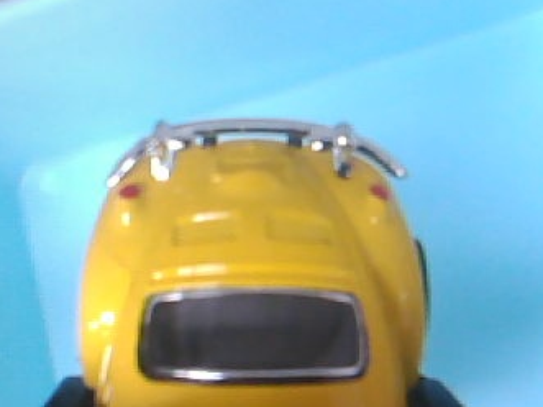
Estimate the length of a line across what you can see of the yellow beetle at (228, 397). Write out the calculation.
Physical size ≈ 3.7 cm
Endpoints: (97, 397), (404, 397)
Size in the image = 404 − 97 = 307 px
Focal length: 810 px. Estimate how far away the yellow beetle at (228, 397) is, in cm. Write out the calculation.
Depth = focal length × physical size / size in the image = 810 × 3.7 / 307 = 9.8 cm
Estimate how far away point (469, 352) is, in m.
0.267
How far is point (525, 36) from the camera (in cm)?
27.3
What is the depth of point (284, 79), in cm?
27.5
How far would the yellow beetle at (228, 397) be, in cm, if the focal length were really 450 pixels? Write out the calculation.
Depth = focal length × physical size / size in the image = 450 × 3.7 / 307 = 5.4 cm
